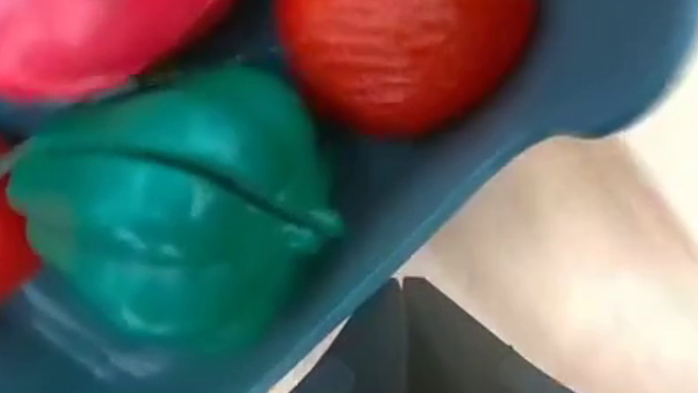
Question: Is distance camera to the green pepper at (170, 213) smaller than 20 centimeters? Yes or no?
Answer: yes

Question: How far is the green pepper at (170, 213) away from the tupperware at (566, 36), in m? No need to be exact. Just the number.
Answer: 0.08

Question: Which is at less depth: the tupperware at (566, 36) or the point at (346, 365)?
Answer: point at (346, 365)

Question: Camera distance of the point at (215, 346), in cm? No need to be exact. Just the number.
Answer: 12

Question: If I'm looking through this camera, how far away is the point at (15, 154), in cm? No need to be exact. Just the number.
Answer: 12

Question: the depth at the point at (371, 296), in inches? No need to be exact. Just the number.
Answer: 4

